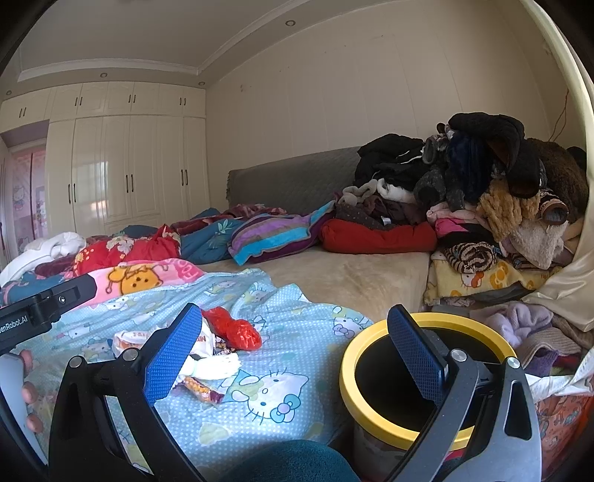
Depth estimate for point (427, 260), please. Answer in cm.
85.9 cm
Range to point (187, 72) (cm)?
222.6 cm
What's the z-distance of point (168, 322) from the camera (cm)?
43.2 cm
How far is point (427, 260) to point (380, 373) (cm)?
74.6 cm
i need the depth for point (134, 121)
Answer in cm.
210.1 cm
